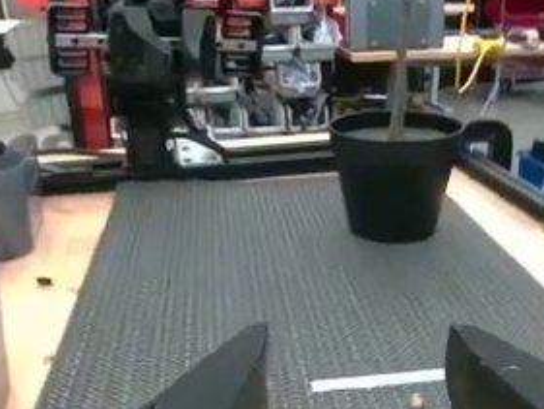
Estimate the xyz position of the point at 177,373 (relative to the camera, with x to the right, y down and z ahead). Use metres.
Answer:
(-0.060, 0.108, 0.399)

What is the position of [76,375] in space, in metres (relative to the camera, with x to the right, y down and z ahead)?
(-0.125, 0.110, 0.402)

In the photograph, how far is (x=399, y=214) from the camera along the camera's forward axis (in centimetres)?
57.0

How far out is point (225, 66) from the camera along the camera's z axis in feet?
1.95

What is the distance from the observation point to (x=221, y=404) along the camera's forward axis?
73 mm

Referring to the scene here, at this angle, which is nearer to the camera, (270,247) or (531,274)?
(531,274)

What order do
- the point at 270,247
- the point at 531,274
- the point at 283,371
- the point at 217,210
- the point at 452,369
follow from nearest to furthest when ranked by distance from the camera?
the point at 452,369, the point at 283,371, the point at 531,274, the point at 270,247, the point at 217,210

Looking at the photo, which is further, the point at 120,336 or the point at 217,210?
the point at 217,210

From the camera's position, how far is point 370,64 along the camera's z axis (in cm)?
257.3

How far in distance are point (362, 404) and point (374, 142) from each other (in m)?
0.26

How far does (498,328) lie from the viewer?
42.8 centimetres

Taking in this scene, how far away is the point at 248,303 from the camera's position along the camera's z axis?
0.48 meters

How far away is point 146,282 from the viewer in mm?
523

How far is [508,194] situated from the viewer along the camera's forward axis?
0.67m

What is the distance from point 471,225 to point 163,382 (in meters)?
0.35

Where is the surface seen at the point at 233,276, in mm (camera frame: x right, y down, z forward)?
(-32, 61, 527)

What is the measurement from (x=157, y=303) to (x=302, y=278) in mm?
118

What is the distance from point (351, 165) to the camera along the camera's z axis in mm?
572

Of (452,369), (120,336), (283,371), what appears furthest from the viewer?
(120,336)

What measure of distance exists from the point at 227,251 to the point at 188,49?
0.18m

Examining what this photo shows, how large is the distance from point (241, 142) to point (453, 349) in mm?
780

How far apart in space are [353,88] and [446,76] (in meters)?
0.71

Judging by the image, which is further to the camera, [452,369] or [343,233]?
[343,233]
